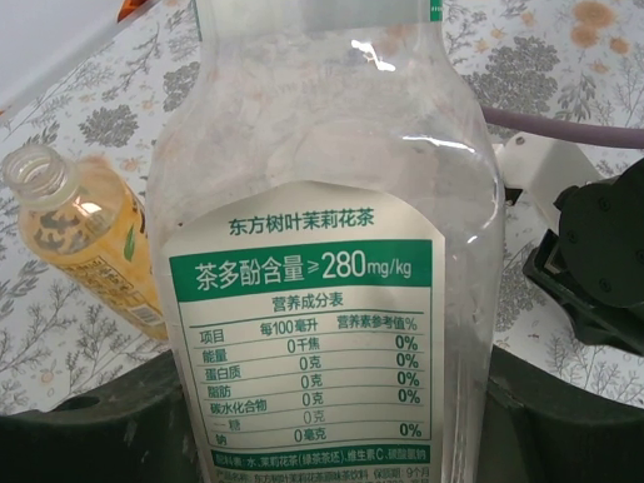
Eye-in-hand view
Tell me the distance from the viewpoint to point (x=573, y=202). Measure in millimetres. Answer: About 226 mm.
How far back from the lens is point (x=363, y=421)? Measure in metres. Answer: About 0.080 m.
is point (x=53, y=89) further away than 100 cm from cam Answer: No.
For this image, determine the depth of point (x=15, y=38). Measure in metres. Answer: About 0.545 m.
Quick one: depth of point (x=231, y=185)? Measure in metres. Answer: About 0.071 m.
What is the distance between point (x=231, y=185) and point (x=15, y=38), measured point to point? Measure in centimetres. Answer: About 61.1 cm.
